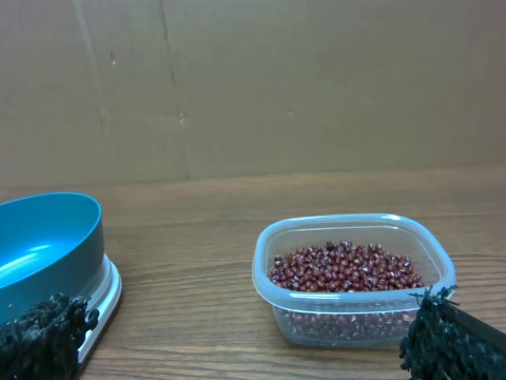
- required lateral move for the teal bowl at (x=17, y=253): left
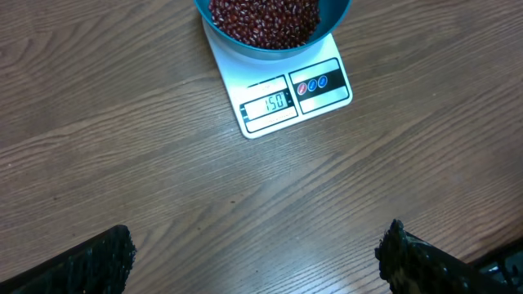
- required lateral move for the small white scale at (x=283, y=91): right
